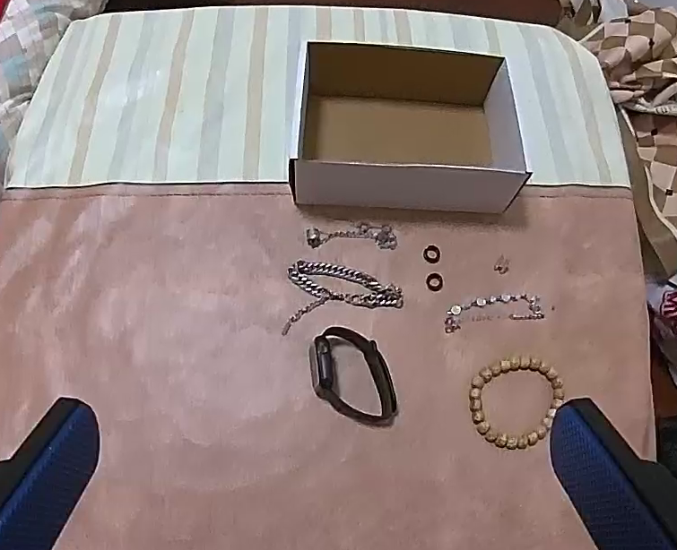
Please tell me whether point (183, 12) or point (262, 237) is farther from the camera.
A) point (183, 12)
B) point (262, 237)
A

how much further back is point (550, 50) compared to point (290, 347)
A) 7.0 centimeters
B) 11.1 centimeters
B

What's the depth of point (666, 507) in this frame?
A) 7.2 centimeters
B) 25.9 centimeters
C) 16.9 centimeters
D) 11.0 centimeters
A

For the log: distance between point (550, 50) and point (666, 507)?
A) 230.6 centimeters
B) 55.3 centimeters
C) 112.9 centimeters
B

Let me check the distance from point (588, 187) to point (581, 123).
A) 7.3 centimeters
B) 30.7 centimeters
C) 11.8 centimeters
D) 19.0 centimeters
A

